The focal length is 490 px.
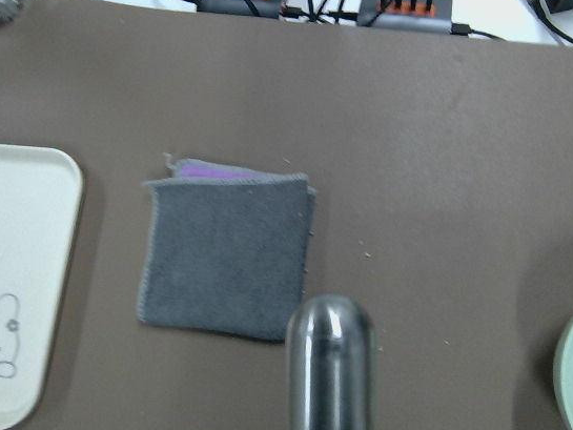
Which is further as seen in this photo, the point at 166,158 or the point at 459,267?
the point at 166,158

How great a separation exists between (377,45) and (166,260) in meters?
0.25

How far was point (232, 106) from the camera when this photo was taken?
0.41m

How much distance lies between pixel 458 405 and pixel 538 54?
0.907ft

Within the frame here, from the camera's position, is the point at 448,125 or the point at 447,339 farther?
the point at 448,125

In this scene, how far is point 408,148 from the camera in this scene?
15.03 inches

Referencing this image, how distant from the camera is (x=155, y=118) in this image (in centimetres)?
41.4

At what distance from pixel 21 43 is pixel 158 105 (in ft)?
0.50

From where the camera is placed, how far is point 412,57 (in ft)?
1.30

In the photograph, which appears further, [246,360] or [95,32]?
[95,32]

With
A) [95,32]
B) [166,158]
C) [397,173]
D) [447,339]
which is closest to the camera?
[447,339]

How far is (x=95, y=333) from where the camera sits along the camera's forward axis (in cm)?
37.9

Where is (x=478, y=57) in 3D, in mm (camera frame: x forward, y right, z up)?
(391, 156, 128)

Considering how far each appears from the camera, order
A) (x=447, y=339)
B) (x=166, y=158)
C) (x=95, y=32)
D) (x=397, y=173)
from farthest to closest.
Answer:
1. (x=95, y=32)
2. (x=166, y=158)
3. (x=397, y=173)
4. (x=447, y=339)

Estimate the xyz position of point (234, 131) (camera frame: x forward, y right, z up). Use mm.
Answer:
(402, -43, 69)

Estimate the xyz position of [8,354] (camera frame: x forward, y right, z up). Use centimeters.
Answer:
(38.3, -21.8, -11.0)

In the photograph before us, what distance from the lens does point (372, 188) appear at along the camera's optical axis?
0.38 m

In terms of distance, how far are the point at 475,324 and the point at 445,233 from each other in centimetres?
6.8

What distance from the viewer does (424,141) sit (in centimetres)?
38.2

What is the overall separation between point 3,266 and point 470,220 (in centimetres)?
37.4

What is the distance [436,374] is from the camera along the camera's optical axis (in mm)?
345

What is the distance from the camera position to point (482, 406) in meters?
0.34

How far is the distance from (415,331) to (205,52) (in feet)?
0.94
